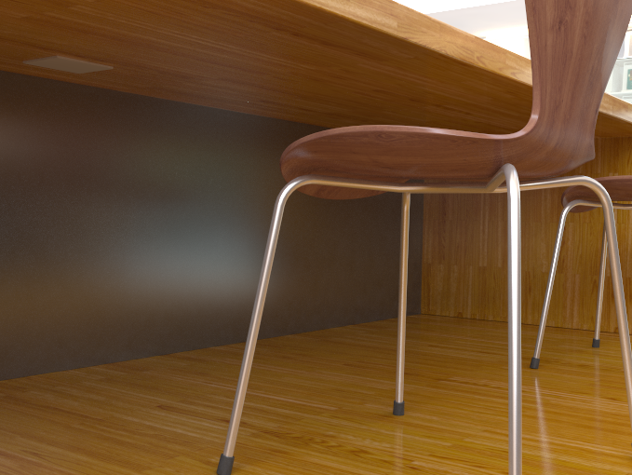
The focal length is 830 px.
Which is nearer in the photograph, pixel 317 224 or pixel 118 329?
pixel 118 329

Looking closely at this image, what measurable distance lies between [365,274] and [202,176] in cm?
75

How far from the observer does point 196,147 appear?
1860mm

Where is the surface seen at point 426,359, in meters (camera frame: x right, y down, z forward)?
(0.24, 0.27, 1.83)

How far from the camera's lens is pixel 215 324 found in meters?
1.93

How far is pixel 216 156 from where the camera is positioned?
1.91 metres

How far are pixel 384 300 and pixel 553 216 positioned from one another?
558 mm

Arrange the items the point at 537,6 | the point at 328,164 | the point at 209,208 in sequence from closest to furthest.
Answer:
1. the point at 537,6
2. the point at 328,164
3. the point at 209,208

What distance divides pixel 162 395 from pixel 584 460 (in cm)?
68

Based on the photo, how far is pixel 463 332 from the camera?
7.53 ft

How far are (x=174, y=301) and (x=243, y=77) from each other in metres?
0.57

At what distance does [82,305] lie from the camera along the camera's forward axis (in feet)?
5.29

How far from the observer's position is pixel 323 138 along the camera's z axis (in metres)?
0.91

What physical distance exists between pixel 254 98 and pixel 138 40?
57 cm

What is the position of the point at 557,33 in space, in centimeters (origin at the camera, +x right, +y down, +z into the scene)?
(25, -21, 86)

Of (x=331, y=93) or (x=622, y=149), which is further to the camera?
(x=622, y=149)

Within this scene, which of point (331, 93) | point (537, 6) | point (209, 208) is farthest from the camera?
point (209, 208)

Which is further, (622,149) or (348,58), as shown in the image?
(622,149)

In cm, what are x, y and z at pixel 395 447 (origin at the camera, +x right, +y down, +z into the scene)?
(11, 28, 112)

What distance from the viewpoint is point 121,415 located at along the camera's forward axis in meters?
1.24

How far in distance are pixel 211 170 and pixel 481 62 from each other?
0.75m

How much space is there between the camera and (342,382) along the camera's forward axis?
61.0 inches

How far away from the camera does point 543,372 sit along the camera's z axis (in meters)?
1.72
